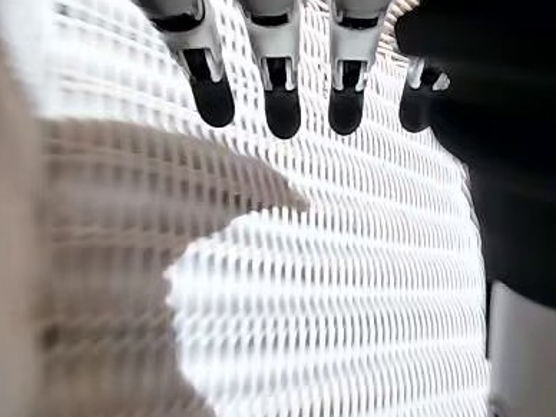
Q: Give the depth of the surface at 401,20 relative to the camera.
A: Estimated at 2.5 inches.
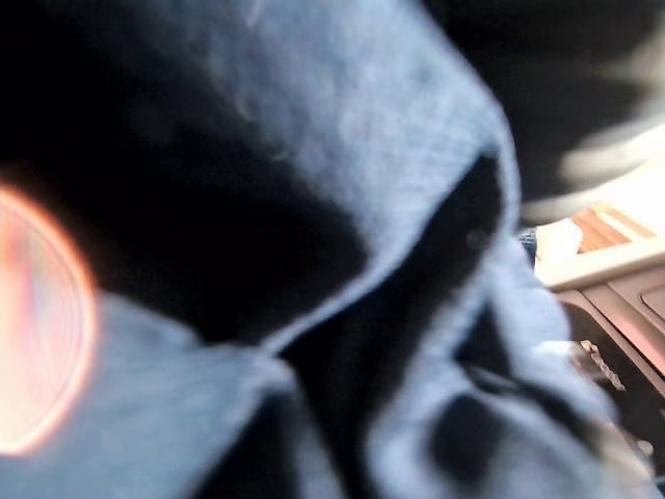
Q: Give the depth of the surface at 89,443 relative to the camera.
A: Estimated at 2.3 inches.
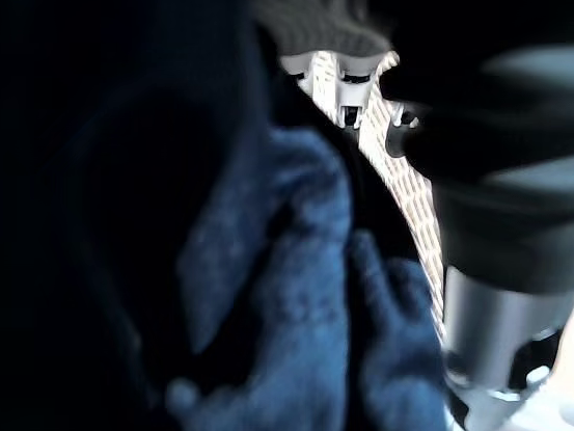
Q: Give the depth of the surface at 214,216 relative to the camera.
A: Estimated at 2.8 inches.
